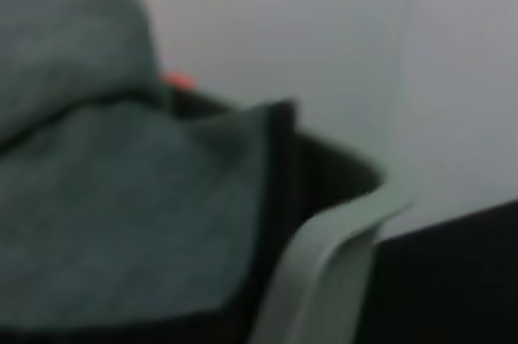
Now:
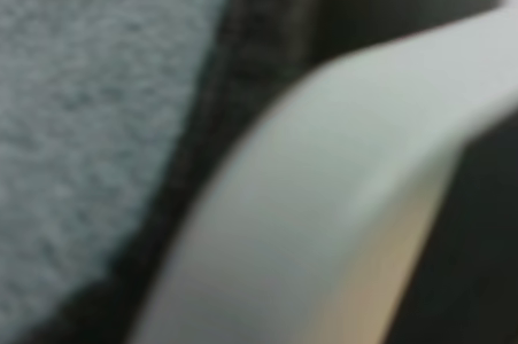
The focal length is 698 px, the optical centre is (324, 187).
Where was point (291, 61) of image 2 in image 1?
[296, 213]
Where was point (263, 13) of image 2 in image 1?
[282, 194]
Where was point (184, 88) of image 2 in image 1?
[253, 227]
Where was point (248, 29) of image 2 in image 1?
[277, 201]
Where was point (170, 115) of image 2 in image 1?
[249, 238]
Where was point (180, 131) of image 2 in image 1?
[254, 244]
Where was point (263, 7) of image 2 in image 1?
[282, 191]
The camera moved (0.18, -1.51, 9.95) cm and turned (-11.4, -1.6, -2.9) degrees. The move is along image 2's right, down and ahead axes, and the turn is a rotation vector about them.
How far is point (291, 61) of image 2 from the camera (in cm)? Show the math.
Same point in image 1: (296, 213)
Lens distortion: small
Corrected for the turn = (296, 213) rotated by (11.4, 1.6, 2.9) degrees = (318, 72)
Disparity in x = 318 − 291 = 27 px
Pixels from centre = 318 − 324 = -6 px
Depth = (focal length × move right − pixels from centre × move ahead) ÷ disparity = (698 × 0.18 − (-6) × 9.95) ÷ 27 = (125.64 − (-59.7)) ÷ 27 = 185.34 ÷ 27 = 6.9 cm
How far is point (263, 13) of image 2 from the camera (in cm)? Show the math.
Same point in image 1: (282, 194)
Lens distortion: small
Corrected for the turn = (282, 194) rotated by (11.4, 1.6, 2.9) degrees = (304, 52)
Disparity in x = 304 − 263 = 41 px
Pixels from centre = 304 − 324 = -20 px
Depth = (focal length × move right − pixels from centre × move ahead) ÷ disparity = (698 × 0.18 − (-20) × 9.95) ÷ 41 = (125.64 − (-199)) ÷ 41 = 324.64 ÷ 41 = 7.9 cm
